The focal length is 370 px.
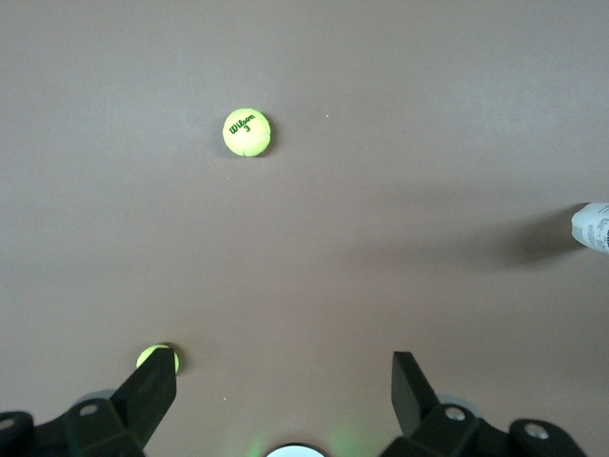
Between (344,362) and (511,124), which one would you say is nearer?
(511,124)

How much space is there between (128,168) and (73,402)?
0.46 m

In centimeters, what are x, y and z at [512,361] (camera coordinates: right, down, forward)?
(36.3, 22.8, 64.8)

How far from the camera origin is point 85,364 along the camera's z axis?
0.67 meters

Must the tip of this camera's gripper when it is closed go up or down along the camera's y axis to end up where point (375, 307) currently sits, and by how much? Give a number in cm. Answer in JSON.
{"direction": "down", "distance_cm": 6.5}

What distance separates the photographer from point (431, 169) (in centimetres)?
58.0

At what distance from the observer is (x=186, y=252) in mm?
617

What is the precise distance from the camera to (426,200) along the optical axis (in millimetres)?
591

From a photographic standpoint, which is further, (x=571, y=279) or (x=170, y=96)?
(x=571, y=279)

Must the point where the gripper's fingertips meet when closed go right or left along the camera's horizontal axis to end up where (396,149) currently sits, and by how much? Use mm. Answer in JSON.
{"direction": "right", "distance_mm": 149}

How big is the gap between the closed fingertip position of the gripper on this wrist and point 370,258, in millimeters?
464

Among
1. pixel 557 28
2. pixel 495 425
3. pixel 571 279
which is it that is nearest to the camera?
pixel 557 28

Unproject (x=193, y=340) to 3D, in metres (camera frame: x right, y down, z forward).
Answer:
(-0.202, 0.191, 0.651)

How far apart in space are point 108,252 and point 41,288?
142 mm

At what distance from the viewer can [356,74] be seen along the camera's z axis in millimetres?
552

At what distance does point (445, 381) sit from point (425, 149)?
1.350 feet

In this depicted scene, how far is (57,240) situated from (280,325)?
0.40 m

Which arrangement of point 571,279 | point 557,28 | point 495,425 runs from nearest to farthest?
point 557,28, point 571,279, point 495,425

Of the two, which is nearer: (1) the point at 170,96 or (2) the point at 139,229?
(1) the point at 170,96

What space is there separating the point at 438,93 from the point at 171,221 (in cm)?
46.6

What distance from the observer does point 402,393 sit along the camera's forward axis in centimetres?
13.6

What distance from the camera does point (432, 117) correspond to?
1.848ft

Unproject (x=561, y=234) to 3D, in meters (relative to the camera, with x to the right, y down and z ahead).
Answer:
(0.417, 0.003, 0.599)

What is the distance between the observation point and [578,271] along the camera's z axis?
611mm

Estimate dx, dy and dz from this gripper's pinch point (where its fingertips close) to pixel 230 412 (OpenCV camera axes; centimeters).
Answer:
(-13.2, 27.2, 51.7)

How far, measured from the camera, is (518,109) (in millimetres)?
559

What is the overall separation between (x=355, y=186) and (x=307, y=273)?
0.17 meters
